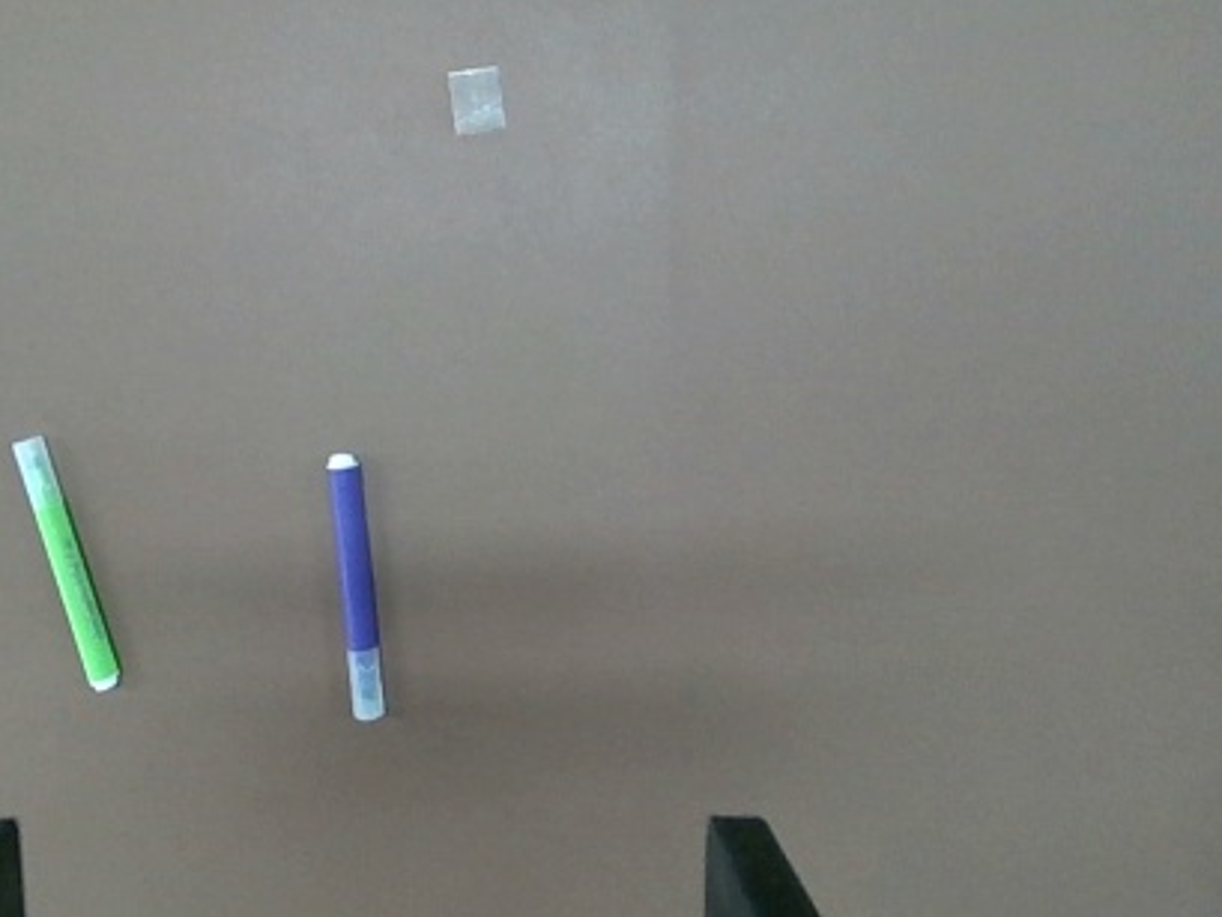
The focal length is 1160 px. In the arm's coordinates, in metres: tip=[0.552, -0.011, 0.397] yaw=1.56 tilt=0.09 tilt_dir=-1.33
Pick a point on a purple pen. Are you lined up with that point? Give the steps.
Purple pen: pixel (348, 476)
Going straight down, the gripper lands at: (491, 444)
Offset right in the image ≈ -0.070 m
Offset up in the image ≈ -0.015 m
Image right, in the arm's axes = (cos(yaw), sin(yaw)) = (cos(1.56), sin(1.56)) = (0.011, 1.000)
Image up, in the arm's axes = (-sin(yaw), cos(yaw)) = (-1.000, 0.011)
Move = offset right × image right + offset up × image up = -0.070 × (0.011, 1.000) + (-0.015) × (-1.000, 0.011) = (0.014, -0.070) m
Goal = tip + move = (0.552, -0.011) + (0.014, -0.070) = (0.566, -0.081) m
Length of the move = √(0.014² + (-0.070)²) = 0.071 m
Lined up (within 0.02 m)? 0.071 ≥ 0.02, so no
